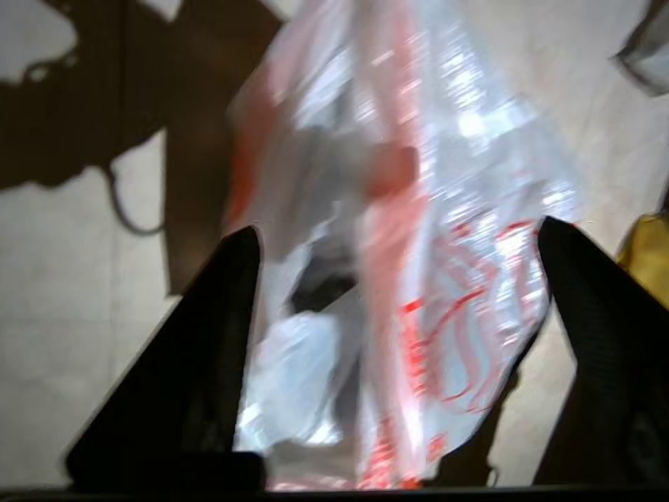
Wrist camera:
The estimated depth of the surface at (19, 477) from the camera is 59.4 centimetres.
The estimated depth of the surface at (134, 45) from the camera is 47.0 centimetres.
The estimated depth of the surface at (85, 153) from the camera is 49.2 centimetres.
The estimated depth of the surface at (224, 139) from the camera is 52.8 centimetres.
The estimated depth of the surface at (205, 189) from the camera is 54.1 centimetres.
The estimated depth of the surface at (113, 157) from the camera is 50.1 centimetres.
